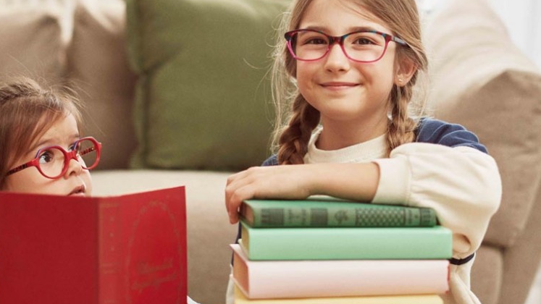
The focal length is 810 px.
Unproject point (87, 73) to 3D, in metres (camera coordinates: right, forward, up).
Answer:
(-0.52, 2.31, 0.22)

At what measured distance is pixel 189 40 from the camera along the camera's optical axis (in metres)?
2.20

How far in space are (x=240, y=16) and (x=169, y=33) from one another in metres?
0.20

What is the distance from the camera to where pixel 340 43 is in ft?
3.76

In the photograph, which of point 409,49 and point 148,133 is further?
point 148,133

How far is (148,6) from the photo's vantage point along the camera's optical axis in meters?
2.26

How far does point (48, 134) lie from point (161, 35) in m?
1.11

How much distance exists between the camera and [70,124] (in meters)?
1.17

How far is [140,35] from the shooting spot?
7.47 feet

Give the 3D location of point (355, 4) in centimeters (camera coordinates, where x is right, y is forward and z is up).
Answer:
(12, 117, 21)

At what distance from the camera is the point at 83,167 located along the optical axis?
1.14 metres

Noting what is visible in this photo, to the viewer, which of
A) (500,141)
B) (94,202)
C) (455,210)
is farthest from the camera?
(500,141)

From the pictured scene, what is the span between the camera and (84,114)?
228 centimetres

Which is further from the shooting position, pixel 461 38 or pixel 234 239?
pixel 461 38

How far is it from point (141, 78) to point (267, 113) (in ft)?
1.28

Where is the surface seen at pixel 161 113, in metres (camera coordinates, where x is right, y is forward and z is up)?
(-0.30, 2.19, 0.11)

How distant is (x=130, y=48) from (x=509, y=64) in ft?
3.50

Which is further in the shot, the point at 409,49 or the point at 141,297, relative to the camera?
the point at 409,49

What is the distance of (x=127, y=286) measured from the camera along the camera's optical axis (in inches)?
30.9

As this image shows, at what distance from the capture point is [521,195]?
163cm

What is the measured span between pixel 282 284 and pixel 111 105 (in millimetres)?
1622

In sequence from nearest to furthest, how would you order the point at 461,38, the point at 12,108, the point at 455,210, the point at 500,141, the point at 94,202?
the point at 94,202 < the point at 455,210 < the point at 12,108 < the point at 500,141 < the point at 461,38

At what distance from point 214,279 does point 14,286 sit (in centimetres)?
91
